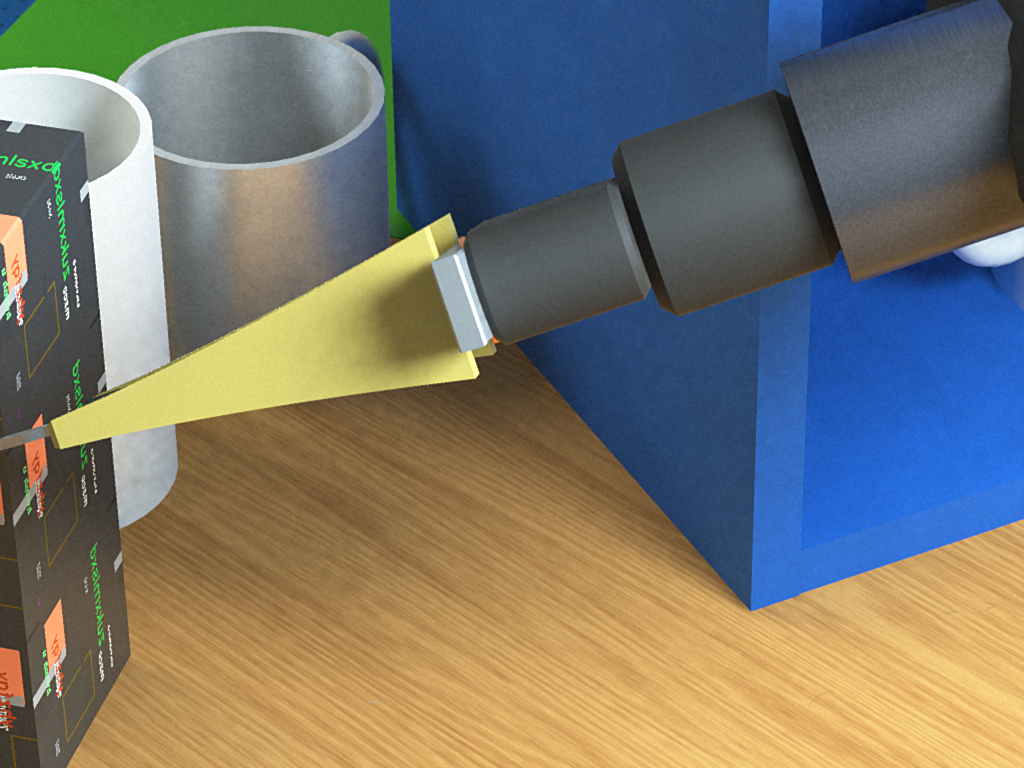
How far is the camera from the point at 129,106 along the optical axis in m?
1.052

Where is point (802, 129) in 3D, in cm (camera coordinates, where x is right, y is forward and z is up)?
(6.2, 82.6, 5.4)

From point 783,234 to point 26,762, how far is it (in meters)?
0.266

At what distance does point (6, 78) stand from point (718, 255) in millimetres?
299

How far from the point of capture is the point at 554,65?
1067mm

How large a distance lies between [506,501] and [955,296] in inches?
6.05

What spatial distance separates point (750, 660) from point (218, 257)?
0.640 ft

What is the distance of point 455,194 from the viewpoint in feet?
3.812

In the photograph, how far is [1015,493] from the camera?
3.517 ft

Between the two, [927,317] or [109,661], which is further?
[927,317]

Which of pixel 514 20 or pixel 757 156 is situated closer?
pixel 757 156

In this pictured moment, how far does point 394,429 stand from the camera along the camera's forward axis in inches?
44.01

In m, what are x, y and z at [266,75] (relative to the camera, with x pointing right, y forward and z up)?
(-0.073, 1.152, 0.092)

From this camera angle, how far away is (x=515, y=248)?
81.9 centimetres

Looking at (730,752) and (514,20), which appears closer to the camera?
(730,752)

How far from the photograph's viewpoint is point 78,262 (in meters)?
0.950

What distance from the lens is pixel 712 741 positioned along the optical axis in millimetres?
1006
